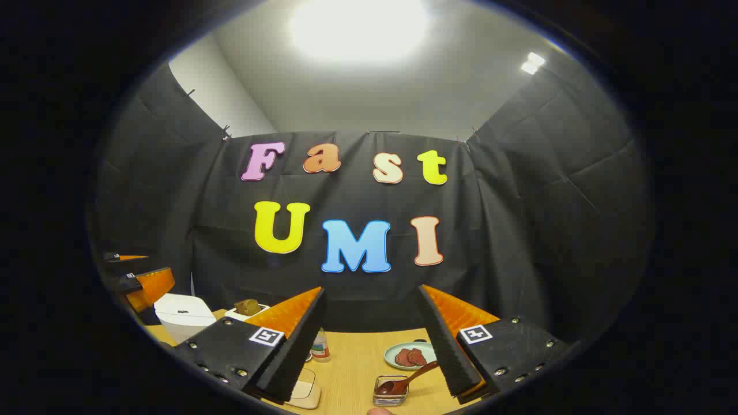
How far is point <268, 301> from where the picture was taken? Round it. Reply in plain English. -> Depth: 30 inches.
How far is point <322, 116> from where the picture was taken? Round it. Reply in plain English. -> Depth: 92 inches.
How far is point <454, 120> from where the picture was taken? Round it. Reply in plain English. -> Depth: 84 inches.
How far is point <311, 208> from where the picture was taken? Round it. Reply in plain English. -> Depth: 38 inches.
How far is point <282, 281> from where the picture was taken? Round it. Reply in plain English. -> Depth: 32 inches.
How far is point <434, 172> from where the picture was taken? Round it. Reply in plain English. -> Depth: 46 inches.
